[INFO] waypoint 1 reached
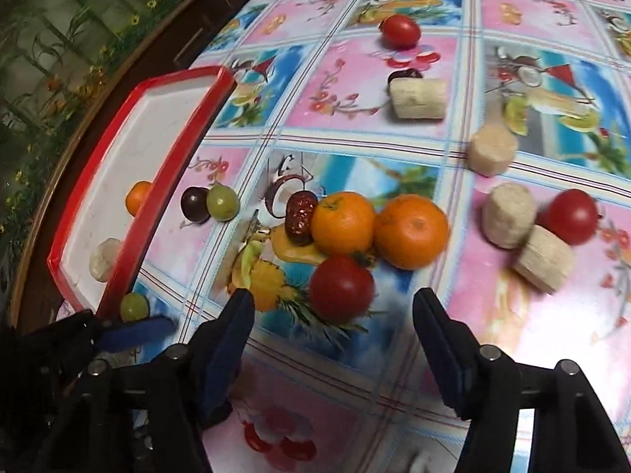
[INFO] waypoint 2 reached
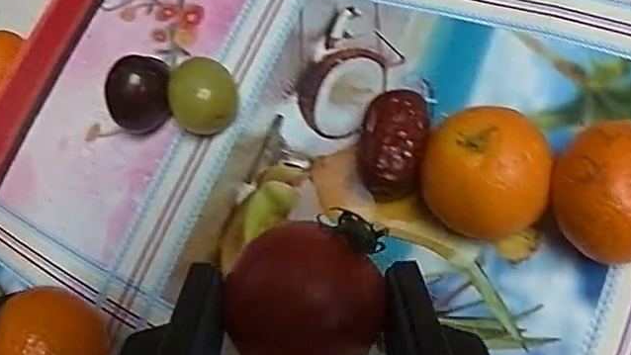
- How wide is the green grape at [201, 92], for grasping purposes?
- Maybe 0.9 inches.
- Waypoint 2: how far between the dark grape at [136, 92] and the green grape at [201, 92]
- I get 1.0 inches.
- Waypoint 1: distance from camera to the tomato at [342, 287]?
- I'd say 5.2 inches.
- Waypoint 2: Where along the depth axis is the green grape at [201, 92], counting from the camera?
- Maybe 7.7 inches.
